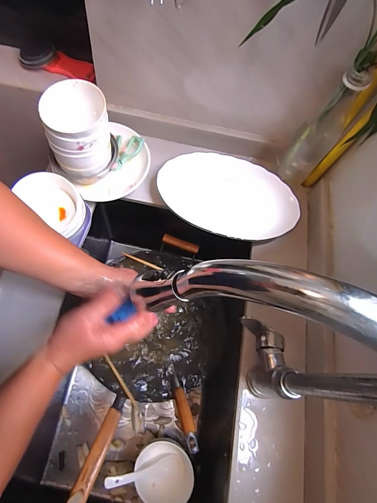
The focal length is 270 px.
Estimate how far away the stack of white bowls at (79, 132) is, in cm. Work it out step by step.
Opposite edges: (67, 79), (84, 183)
True span ≈ 19.7 cm
Apparent span = √((84 - 67)² + (183 - 79)²) = 105 px
Depth = focal length × true span / apparent span = 270 × 19.7 / 105 = 50.7 cm
